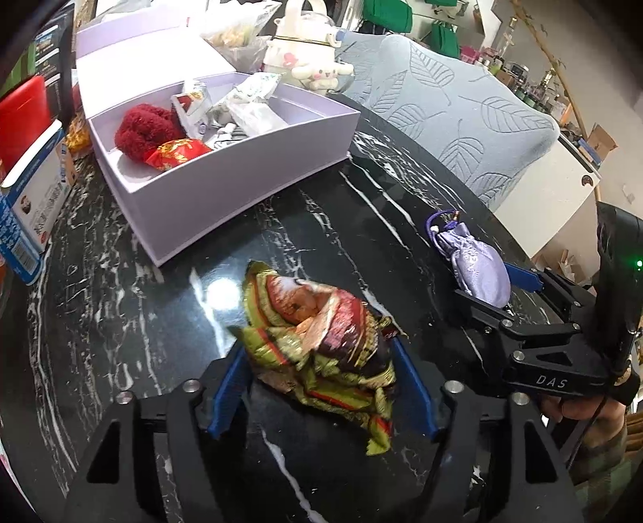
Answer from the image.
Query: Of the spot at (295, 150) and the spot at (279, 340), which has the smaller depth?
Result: The spot at (279, 340)
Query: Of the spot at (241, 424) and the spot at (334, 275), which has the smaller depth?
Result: The spot at (241, 424)
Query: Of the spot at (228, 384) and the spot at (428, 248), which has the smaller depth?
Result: The spot at (228, 384)
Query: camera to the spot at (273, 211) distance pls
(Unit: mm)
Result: 182 millimetres
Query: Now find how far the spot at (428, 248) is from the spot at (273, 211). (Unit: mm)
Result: 131 millimetres
